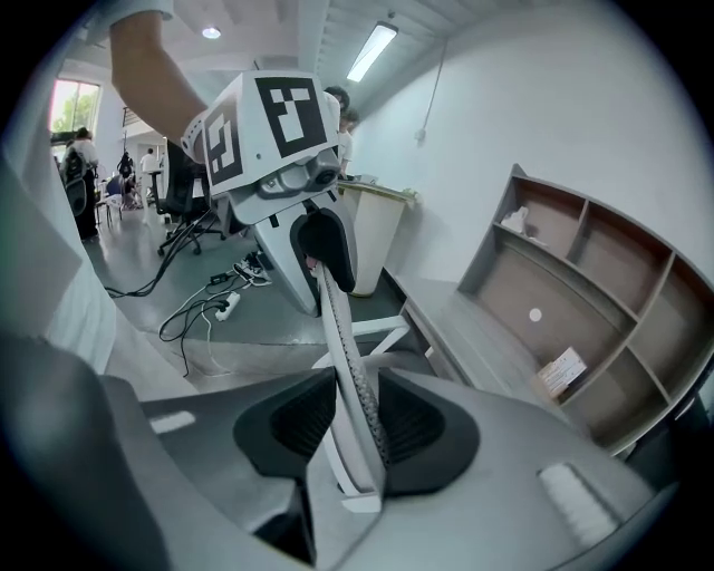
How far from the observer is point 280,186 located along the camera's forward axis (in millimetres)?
106

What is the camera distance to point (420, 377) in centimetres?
7.9

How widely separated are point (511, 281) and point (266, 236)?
863mm

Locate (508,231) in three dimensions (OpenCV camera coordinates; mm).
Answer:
(590, -208, 508)

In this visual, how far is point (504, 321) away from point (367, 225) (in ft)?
2.916

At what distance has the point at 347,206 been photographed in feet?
4.891

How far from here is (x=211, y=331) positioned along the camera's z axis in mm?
662

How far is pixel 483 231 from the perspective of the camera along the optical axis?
711mm

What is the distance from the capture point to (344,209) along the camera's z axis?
0.166 m

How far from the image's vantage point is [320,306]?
15.1 cm

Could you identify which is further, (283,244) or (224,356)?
(224,356)

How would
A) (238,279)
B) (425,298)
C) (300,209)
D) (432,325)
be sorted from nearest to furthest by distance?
(300,209)
(432,325)
(425,298)
(238,279)

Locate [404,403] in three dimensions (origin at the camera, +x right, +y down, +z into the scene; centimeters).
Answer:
(2.3, 5.7, 6.9)

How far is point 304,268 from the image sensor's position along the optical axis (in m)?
0.136

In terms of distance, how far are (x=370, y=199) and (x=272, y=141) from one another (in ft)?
3.142

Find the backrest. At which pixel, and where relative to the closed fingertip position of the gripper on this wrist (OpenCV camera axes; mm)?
(341, 334), offset (-5, -13, 28)

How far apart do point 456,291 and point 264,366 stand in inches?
40.61

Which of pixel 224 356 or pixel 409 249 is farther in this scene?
pixel 409 249
